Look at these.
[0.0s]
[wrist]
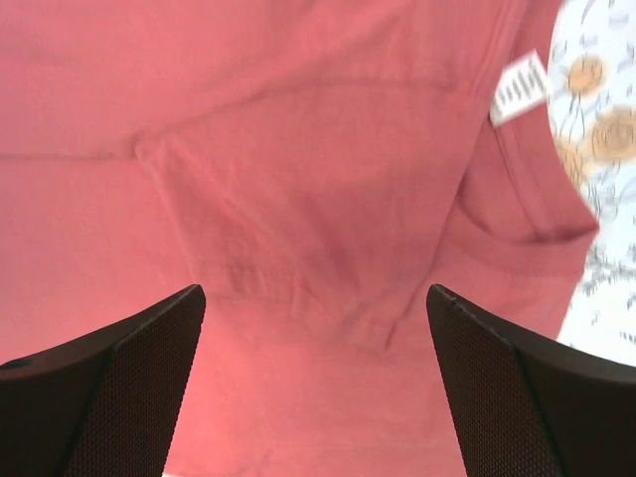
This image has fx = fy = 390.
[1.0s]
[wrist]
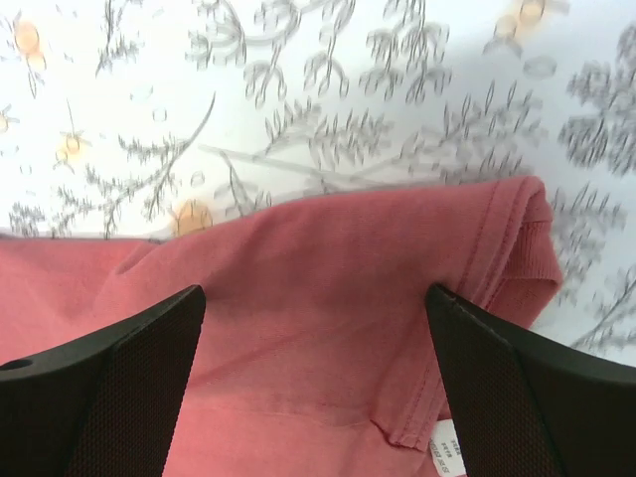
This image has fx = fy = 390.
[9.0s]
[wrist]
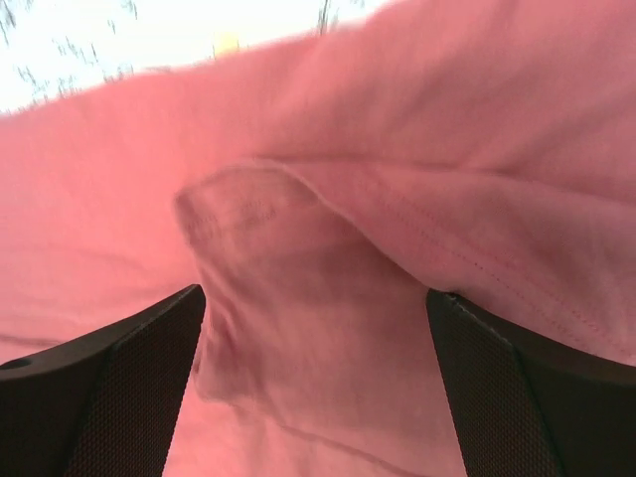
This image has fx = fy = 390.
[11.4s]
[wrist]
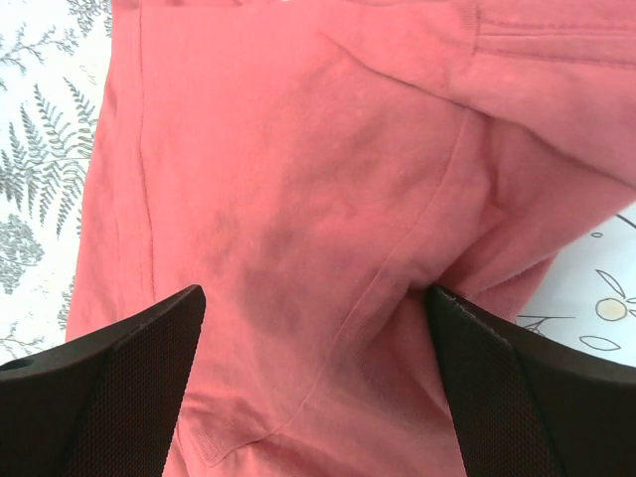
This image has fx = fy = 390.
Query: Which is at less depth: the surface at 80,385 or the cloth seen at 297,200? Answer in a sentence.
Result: The surface at 80,385 is closest.
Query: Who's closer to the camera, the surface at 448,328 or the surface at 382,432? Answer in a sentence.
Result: The surface at 448,328 is closer.
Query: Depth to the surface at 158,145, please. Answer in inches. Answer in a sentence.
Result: It's roughly 7.7 inches from the lens.
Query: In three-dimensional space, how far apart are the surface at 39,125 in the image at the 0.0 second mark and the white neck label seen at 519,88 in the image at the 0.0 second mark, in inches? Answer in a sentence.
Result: I get 13.2 inches.
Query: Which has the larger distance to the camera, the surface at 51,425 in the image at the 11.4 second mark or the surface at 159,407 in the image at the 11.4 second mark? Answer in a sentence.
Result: I think the surface at 159,407 in the image at the 11.4 second mark.
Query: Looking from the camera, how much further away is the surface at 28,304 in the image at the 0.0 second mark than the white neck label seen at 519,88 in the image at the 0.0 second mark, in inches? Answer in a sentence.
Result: My estimate is 3.9 inches.
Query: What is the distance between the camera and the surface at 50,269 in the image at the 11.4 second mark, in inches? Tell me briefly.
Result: Roughly 10.1 inches from the viewpoint.
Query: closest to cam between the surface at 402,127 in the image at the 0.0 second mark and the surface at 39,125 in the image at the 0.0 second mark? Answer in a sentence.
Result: The surface at 402,127 in the image at the 0.0 second mark is nearer the lens.
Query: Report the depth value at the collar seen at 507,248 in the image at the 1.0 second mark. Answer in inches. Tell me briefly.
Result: 5.1 inches.
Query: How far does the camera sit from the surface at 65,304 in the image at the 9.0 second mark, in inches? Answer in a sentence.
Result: It's roughly 9.1 inches from the lens.
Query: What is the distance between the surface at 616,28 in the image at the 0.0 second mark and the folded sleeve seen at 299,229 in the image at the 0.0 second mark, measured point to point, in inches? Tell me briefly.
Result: Around 8.3 inches.
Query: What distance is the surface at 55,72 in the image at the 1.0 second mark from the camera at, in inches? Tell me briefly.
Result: 6.6 inches.
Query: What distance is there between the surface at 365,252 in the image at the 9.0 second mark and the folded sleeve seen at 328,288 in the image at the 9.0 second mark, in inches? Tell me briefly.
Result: Around 0.9 inches, point to point.
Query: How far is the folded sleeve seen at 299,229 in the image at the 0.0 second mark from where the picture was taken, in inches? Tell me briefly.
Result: Close to 10.4 inches.
